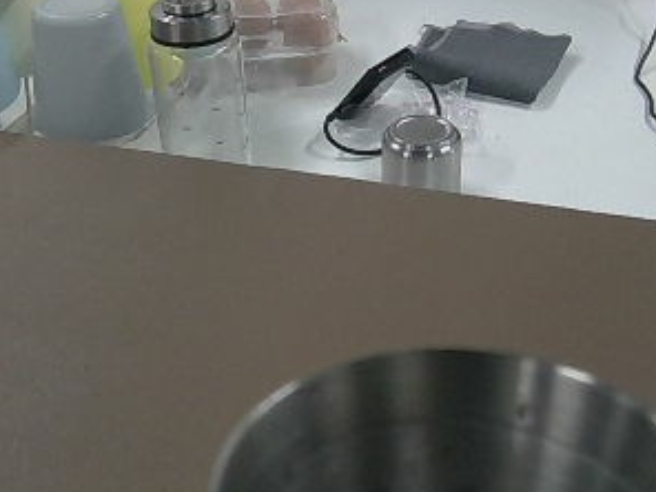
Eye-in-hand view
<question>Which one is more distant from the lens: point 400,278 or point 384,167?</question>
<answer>point 384,167</answer>
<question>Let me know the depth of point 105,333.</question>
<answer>about 48.4 cm</answer>
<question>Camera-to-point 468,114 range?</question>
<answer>about 84.3 cm</answer>
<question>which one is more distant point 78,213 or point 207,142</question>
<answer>point 207,142</answer>
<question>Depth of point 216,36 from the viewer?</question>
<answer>about 63.0 cm</answer>
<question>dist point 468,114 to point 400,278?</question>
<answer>about 36.5 cm</answer>
